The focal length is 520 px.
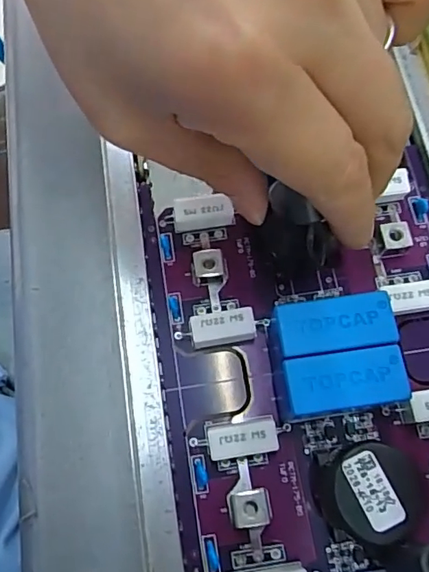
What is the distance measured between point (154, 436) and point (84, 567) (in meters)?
0.042

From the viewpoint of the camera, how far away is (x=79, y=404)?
165 millimetres

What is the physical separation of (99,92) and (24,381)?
0.096 meters

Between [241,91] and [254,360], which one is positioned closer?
[241,91]

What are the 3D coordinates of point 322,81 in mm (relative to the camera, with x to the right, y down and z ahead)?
(24, -45, 115)

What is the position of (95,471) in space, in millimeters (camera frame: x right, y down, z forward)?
(-37, 57, 158)

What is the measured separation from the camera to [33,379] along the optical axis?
169mm

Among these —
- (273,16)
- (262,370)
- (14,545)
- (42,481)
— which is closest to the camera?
(273,16)

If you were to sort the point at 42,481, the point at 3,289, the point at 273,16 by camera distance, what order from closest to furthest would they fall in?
the point at 273,16
the point at 42,481
the point at 3,289

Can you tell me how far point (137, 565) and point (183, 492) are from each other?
0.026m

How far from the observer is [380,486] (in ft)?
0.477

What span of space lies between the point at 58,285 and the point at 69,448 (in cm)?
5.5

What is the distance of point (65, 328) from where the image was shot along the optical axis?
6.88 inches

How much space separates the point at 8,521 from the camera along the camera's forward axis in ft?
0.929

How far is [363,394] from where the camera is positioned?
151 millimetres

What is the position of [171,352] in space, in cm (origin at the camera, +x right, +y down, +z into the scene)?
(-1.5, 2.4, 18.4)

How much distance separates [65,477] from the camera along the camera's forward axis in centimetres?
15.8

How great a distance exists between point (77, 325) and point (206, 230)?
6.0cm

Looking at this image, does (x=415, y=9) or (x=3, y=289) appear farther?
(x=3, y=289)

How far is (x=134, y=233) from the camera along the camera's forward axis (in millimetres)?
191

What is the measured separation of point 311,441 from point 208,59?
124 millimetres

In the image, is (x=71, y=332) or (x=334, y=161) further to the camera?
(x=71, y=332)

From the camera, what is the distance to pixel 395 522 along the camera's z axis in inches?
5.60
